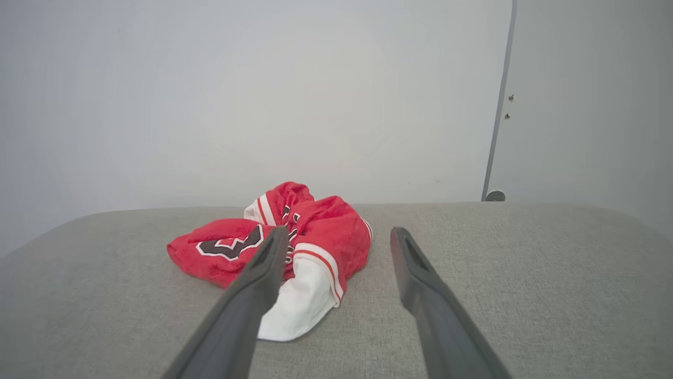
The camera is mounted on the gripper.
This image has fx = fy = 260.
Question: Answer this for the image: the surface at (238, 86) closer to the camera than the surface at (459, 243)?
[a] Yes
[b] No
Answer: [b] No

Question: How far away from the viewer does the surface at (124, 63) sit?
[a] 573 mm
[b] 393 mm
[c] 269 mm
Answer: [a] 573 mm

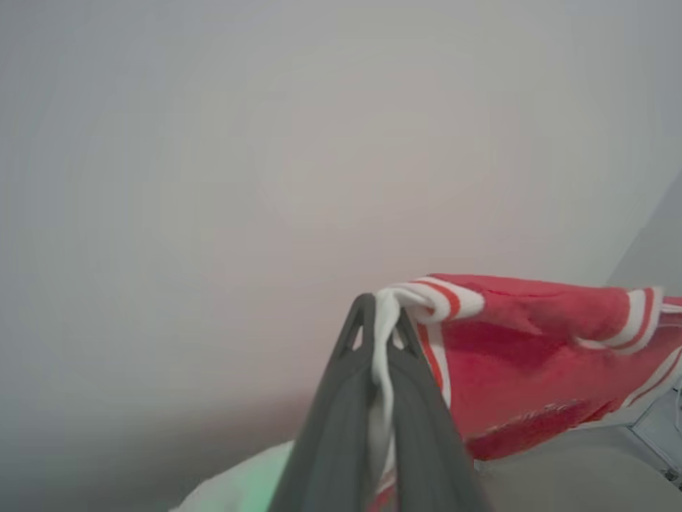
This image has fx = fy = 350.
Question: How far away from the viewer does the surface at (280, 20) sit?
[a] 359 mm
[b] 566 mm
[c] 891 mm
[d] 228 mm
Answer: [d] 228 mm

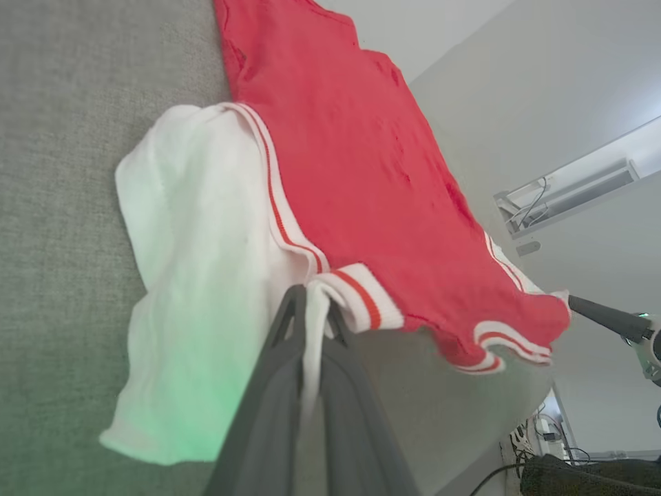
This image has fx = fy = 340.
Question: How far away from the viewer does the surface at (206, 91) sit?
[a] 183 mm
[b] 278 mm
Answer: [a] 183 mm

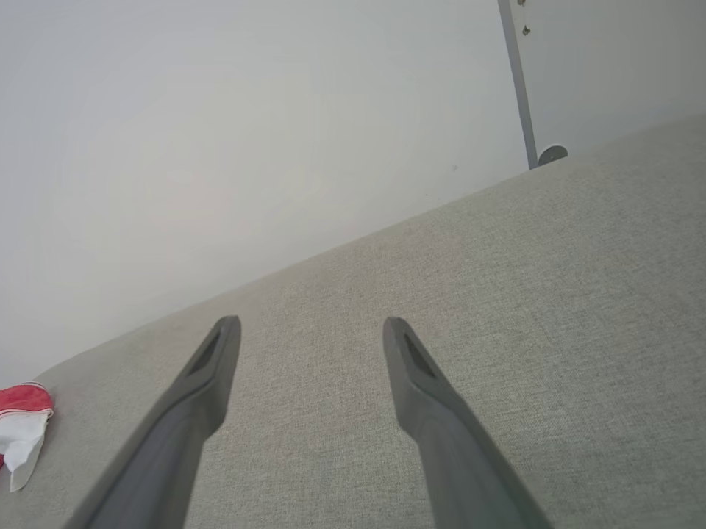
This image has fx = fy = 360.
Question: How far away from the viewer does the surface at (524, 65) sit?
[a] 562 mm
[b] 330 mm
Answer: [a] 562 mm

